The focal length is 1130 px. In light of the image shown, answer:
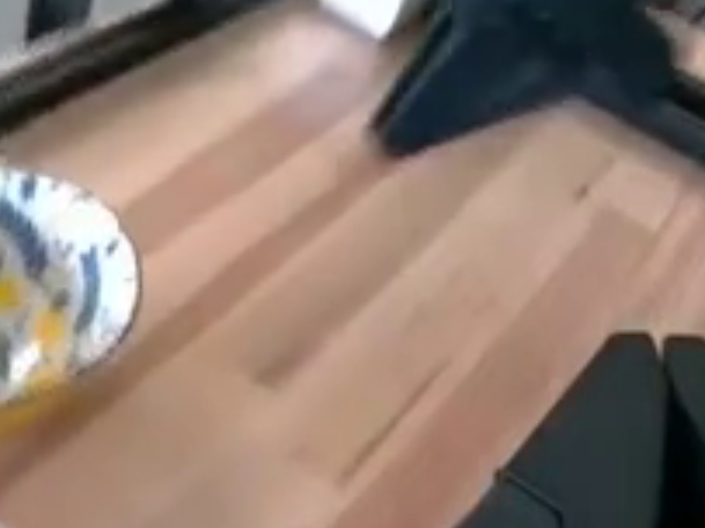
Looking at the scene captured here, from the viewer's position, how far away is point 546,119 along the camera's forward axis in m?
0.688

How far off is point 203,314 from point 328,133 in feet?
0.521

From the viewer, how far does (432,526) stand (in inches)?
17.70

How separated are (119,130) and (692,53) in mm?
417

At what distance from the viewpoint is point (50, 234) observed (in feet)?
1.522

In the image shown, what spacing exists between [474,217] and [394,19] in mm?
164

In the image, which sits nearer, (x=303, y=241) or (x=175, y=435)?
(x=175, y=435)

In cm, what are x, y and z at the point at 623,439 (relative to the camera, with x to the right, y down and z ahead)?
(1.9, 1.3, 7.9)

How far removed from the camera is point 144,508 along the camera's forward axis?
16.97 inches

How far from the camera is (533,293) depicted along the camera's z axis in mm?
563

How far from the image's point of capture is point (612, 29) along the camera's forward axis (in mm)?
333

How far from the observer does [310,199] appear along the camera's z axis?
58.0cm

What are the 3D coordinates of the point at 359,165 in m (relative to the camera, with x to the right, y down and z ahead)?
(0.006, -0.053, 0.609)

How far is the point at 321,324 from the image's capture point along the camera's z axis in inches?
20.39

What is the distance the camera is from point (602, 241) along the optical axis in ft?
1.997

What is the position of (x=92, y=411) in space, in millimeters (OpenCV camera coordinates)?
(-96, 55, 458)

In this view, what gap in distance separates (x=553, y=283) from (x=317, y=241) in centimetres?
12.2

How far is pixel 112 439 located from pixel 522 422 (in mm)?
171

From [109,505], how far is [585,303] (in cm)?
25.4
